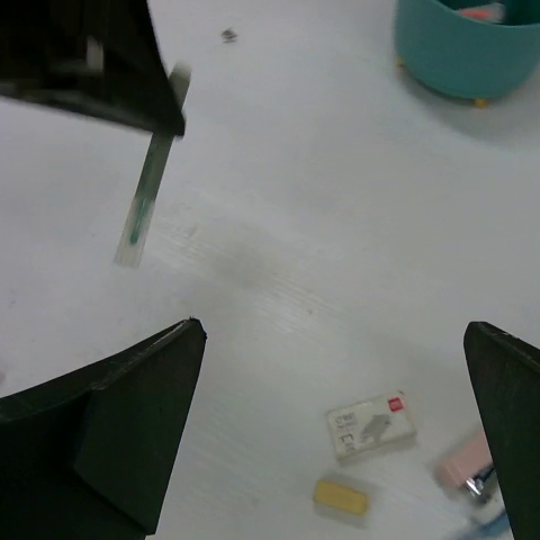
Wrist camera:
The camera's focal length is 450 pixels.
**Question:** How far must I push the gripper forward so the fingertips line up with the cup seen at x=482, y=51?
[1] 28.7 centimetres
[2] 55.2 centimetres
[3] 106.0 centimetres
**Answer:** 1

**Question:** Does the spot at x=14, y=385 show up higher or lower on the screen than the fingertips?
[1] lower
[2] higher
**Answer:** 1

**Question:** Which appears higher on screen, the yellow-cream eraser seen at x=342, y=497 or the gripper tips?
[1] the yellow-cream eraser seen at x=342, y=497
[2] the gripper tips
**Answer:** 2

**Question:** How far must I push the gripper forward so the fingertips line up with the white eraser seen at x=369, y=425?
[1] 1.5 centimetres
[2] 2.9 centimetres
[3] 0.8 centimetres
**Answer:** 2

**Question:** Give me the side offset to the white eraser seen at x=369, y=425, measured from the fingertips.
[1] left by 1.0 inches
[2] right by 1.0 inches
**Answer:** 2

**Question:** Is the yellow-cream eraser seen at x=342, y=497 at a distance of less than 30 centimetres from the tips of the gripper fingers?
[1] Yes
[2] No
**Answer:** 1

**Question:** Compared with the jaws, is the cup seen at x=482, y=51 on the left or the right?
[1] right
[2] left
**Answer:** 1

